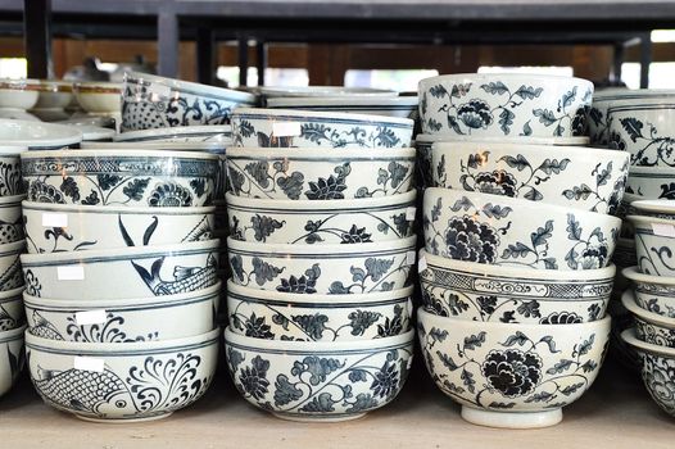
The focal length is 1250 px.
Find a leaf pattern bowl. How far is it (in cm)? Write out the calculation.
Location: (516, 231)
Endpoints: (424, 218), (614, 244)
Apparent size = √((614 - 424)² + (244 - 218)²) = 192 px
True size ≈ 17.4 cm
Distance = focal length · true size / apparent size = 1250 · 17.4 / 192 = 113.3 cm
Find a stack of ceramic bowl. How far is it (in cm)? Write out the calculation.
Location: (515, 246)
Endpoints: (512, 77), (517, 426)
Apparent size = √((517 - 512)² + (426 - 77)²) = 349 px
True size ≈ 32.1 cm
Distance = focal length · true size / apparent size = 1250 · 32.1 / 349 = 115.0 cm
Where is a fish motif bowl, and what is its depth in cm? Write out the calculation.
Location: (127, 268)
Endpoints: (25, 276), (217, 266)
Apparent size = √((217 - 25)² + (276 - 266)²) = 192 px
True size ≈ 18.0 cm
Distance = focal length · true size / apparent size = 1250 · 18.0 / 192 = 117.2 cm
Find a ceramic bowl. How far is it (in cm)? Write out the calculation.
Location: (534, 173)
Endpoints: (431, 160), (624, 181)
Apparent size = √((624 - 431)² + (181 - 160)²) = 194 px
True size ≈ 17.6 cm
Distance = focal length · true size / apparent size = 1250 · 17.6 / 194 = 113.4 cm
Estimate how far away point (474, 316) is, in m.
1.161
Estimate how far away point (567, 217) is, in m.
1.128
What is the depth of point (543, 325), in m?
1.143
